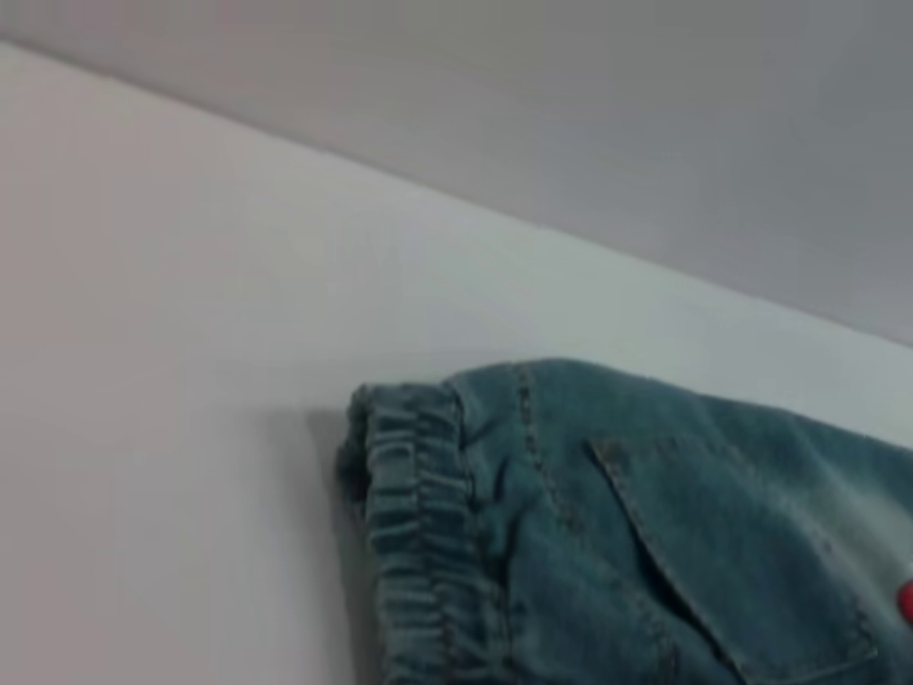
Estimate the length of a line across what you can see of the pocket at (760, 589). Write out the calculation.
Actual size: about 12.2 cm
Edge pixels: (653, 438), (821, 675)
Apparent size = sqrt((821 - 653)^2 + (675 - 438)^2) = 291 px
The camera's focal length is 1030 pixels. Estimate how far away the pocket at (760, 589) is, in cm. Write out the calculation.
Distance = focal length * actual size / apparent size = 1030 * 12.2 / 291 = 43.2 cm
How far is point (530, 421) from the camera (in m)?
0.410
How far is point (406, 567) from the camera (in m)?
0.324
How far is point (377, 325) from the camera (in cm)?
41.1
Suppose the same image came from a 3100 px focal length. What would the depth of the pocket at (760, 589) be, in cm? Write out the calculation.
Distance = focal length * actual size / apparent size = 3100 * 12.2 / 291 = 130.0 cm
